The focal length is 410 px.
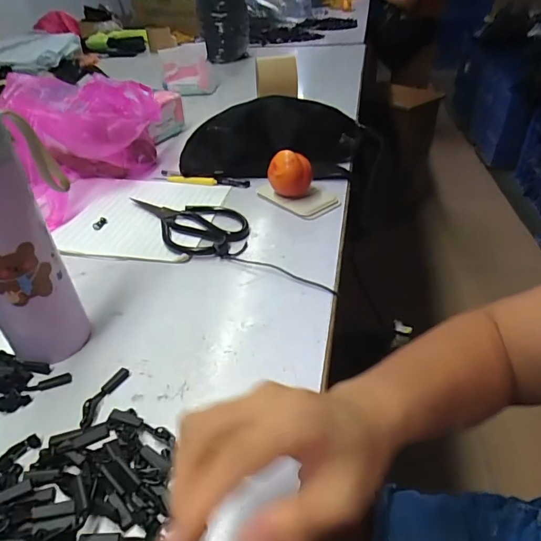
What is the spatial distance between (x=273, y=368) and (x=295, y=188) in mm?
274

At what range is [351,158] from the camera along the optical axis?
65.3cm

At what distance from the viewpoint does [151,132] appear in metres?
0.74

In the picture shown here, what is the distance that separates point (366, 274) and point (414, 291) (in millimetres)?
261

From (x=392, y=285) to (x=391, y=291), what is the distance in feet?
0.10

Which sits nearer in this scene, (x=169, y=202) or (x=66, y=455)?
(x=66, y=455)

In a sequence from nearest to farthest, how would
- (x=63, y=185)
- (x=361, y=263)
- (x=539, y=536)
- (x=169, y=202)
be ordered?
(x=539, y=536) → (x=63, y=185) → (x=169, y=202) → (x=361, y=263)

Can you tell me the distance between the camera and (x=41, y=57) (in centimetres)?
110.1

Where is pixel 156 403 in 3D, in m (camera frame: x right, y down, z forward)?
(-0.087, 0.101, 0.317)

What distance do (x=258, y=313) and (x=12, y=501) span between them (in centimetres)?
22.5

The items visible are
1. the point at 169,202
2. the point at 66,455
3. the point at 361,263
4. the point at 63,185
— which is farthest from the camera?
the point at 361,263

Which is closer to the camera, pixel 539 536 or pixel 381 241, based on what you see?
pixel 539 536

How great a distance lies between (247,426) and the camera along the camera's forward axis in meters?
0.18

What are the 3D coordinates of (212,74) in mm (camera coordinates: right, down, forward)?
(-143, -485, 1024)

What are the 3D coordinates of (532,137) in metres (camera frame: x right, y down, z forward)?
(1.281, -0.652, 2.029)

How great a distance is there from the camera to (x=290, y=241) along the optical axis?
1.610 feet

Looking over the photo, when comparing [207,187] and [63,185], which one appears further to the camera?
[207,187]

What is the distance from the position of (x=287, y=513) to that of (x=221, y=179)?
0.50m

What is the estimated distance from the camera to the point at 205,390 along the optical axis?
0.33 meters

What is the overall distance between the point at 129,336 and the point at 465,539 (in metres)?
0.34

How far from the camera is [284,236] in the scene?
0.50m

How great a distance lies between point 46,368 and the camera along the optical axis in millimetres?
345

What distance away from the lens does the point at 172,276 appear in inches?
17.67
